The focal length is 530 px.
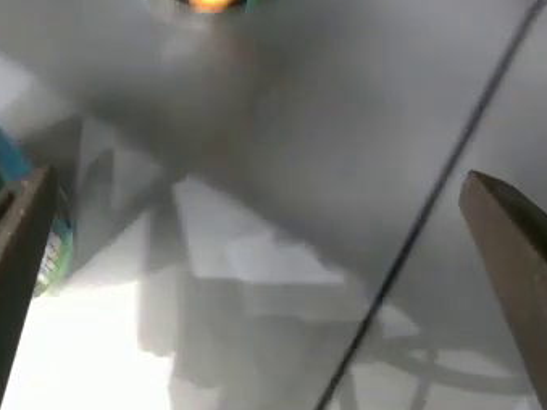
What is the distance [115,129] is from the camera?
0.232m

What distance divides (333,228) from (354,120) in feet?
0.180

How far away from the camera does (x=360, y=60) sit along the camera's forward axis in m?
0.263

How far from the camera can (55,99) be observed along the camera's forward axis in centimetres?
23.2

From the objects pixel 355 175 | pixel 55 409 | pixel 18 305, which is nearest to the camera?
pixel 18 305

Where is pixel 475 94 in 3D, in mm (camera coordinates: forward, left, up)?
(266, -98, 54)

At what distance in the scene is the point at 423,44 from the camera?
0.271 m

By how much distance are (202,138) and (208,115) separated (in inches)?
0.47

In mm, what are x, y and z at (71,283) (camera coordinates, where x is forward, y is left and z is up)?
(208, 83, -32)

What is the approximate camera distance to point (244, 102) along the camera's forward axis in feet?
0.809

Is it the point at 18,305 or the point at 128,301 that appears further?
the point at 128,301

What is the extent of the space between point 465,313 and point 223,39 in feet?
0.547

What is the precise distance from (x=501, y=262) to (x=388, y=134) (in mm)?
148

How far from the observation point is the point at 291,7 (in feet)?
0.876

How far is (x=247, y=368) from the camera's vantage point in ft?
0.685

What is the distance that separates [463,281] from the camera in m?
0.234

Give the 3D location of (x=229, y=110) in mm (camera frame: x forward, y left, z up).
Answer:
(244, 21, 44)

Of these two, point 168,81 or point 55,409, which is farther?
point 168,81

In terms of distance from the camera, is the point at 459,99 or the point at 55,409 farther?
the point at 459,99

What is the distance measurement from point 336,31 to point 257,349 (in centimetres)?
15.9

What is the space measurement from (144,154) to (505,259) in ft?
0.537

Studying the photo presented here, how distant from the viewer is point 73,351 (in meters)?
0.201

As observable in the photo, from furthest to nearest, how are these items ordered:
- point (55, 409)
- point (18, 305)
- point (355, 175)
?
point (355, 175) → point (55, 409) → point (18, 305)
